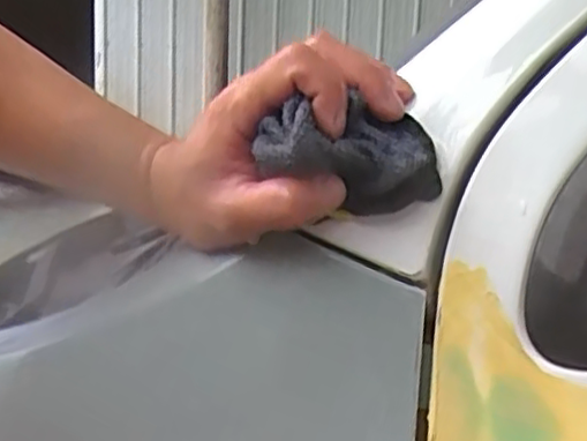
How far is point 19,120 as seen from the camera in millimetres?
395

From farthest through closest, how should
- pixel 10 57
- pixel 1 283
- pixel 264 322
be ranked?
pixel 1 283, pixel 10 57, pixel 264 322

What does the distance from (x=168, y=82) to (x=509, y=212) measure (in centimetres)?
28.8

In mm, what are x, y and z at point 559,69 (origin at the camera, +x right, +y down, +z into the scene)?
(121, -69, 347)

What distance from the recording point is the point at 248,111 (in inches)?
13.37

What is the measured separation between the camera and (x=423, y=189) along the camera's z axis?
13.43 inches

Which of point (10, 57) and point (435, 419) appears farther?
point (10, 57)

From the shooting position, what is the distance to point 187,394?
0.37m

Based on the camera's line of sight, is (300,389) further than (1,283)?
No

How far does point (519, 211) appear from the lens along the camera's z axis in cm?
33.6

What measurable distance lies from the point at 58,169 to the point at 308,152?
0.481 ft

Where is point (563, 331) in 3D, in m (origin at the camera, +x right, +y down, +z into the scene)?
(0.118, 0.048, 0.327)

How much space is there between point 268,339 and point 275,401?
2.9 centimetres

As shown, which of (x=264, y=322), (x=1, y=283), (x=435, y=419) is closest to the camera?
(x=435, y=419)

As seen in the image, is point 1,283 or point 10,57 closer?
point 10,57

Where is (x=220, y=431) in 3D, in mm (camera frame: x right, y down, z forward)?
(-34, 100, 365)

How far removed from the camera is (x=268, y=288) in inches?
14.51

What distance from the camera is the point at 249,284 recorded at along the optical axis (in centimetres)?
37.3

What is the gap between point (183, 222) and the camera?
0.37m

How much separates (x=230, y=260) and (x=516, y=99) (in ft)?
0.51

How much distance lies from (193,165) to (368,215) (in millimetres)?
84

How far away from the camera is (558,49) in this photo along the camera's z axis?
1.141ft
